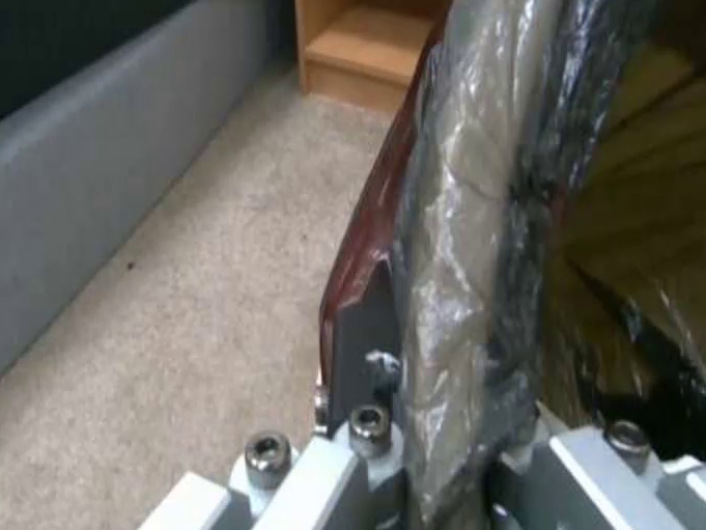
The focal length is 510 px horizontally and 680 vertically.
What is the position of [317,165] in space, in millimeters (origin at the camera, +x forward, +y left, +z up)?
(829, 56, 119)

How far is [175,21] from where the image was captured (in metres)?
0.698

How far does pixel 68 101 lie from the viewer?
566 mm

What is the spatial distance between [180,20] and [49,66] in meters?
0.205

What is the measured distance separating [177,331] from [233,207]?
19.5 centimetres

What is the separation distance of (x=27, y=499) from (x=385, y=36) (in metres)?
0.773

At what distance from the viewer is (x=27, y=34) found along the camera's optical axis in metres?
0.518

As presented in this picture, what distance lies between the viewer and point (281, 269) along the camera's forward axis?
682 mm

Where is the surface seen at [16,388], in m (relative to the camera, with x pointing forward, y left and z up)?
(0.565, 0.383, -0.105)

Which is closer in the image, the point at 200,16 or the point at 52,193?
the point at 52,193

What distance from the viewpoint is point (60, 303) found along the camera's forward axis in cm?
62.4

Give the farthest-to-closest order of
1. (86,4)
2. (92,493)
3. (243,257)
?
(243,257) > (86,4) > (92,493)

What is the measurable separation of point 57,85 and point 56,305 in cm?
19.8

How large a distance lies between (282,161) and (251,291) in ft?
0.775

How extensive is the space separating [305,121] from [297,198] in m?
0.176

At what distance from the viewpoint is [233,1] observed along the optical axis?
0.823 meters

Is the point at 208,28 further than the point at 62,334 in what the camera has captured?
Yes

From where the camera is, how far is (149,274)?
2.219 feet

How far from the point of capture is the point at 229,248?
2.325 feet

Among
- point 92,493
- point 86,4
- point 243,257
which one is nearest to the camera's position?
point 92,493

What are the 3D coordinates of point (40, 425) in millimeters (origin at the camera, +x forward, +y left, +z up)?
(535, 336, -130)

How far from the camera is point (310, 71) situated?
948mm
